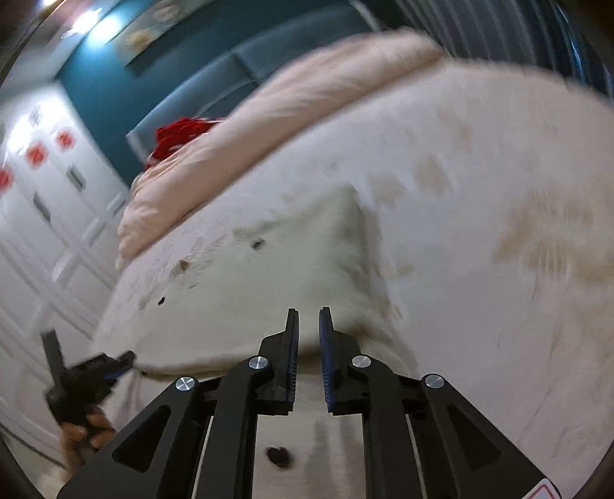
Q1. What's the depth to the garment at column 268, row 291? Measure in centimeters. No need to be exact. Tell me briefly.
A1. The distance from the camera to the garment at column 268, row 291 is 22 cm.

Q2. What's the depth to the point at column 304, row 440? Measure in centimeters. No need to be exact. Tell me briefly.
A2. The distance from the camera to the point at column 304, row 440 is 12 cm.

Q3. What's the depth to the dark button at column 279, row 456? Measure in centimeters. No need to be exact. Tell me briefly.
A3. The distance from the camera to the dark button at column 279, row 456 is 12 cm.

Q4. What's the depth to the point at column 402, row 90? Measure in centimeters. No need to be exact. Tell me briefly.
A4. The distance from the camera to the point at column 402, row 90 is 56 cm.

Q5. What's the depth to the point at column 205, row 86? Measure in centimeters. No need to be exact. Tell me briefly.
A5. The distance from the camera to the point at column 205, row 86 is 115 cm.

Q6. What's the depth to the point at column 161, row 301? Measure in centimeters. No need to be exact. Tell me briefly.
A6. The distance from the camera to the point at column 161, row 301 is 36 cm.

